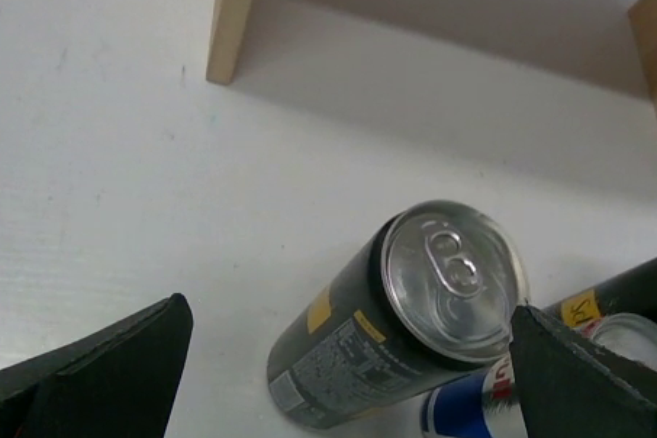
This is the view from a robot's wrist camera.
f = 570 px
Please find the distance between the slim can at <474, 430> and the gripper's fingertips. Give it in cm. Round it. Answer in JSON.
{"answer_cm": 14}
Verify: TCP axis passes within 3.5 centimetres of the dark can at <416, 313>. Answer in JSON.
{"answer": true}
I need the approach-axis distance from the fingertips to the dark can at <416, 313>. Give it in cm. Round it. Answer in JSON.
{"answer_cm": 1}
